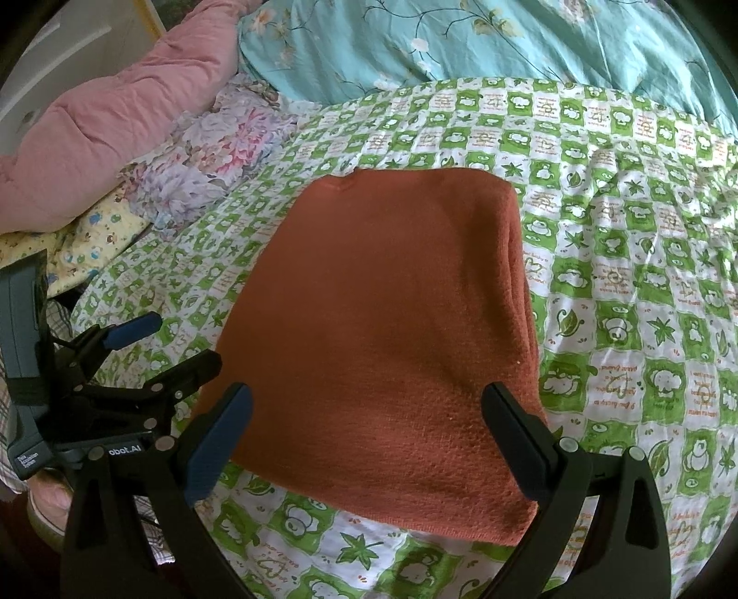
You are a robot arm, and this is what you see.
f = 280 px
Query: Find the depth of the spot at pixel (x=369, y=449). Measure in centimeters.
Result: 14.2 cm
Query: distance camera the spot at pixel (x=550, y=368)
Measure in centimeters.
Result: 17.0 cm
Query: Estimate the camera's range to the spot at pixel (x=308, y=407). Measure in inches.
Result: 6.6 in
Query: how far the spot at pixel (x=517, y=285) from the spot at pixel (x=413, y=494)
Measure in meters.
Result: 0.140 m
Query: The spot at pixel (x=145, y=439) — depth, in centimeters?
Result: 8.9 cm
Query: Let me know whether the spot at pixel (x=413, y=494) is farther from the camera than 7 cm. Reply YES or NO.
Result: YES
